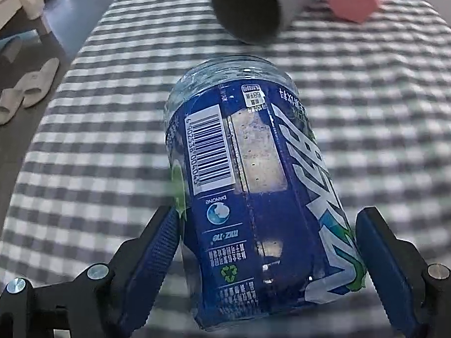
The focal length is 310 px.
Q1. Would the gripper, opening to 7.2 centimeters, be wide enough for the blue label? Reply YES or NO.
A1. YES.

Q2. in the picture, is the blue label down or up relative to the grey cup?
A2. Down.

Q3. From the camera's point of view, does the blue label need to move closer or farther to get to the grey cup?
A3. Farther.

